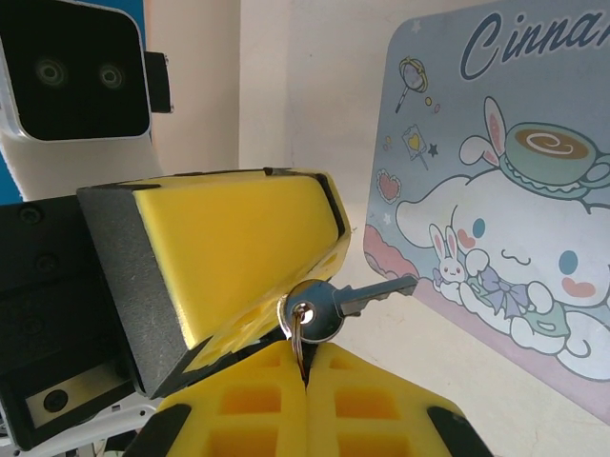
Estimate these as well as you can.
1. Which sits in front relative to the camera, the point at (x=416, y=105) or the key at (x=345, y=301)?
key at (x=345, y=301)
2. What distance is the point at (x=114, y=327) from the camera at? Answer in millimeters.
113
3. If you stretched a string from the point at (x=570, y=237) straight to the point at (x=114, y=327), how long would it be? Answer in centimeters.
14.7
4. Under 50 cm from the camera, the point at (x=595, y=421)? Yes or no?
Yes.
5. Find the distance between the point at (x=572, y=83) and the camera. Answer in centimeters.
11.5
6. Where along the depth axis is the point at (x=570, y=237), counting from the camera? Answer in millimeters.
120
